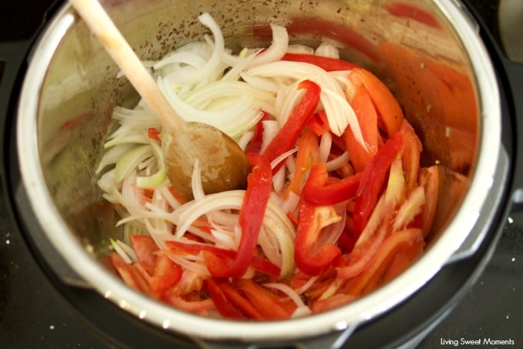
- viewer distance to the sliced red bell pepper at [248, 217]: 0.401 metres
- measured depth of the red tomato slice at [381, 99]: 0.445 metres
